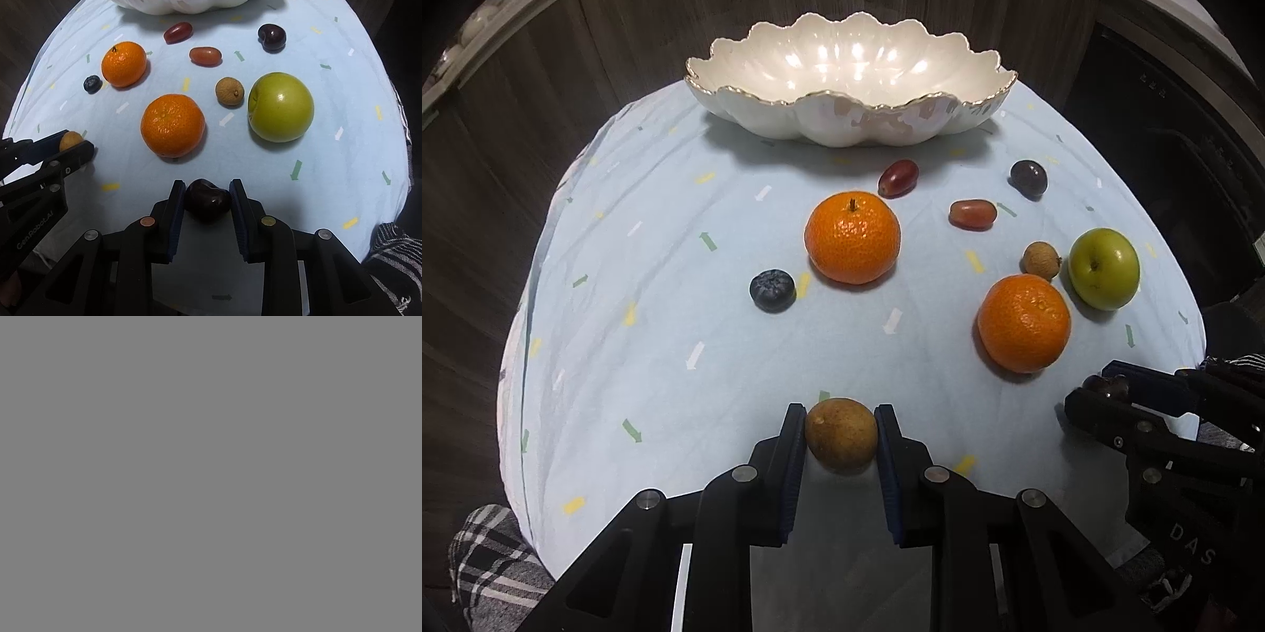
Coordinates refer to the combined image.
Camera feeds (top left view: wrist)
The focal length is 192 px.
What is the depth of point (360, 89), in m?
0.143
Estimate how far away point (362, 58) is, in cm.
15.4
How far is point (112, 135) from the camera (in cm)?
15.9
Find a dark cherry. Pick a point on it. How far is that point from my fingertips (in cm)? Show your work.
Where the fingertips would meet: at (208, 187), depth: about 12.9 cm
Dark cherry: at (208, 199), depth: about 10.5 cm
Ahead = object depth - fingertip depth = 10.5 - 12.9 = -2.4 cm
Right of the fingertips: about 0.0 cm
Down from the fingertips: about 0.0 cm
Straight-line distance = sqrt(ahead^2 + right^2 + down^2) = sqrt((-2.4)^2 + 0.0^2 + 0.0^2) = 2.4 cm
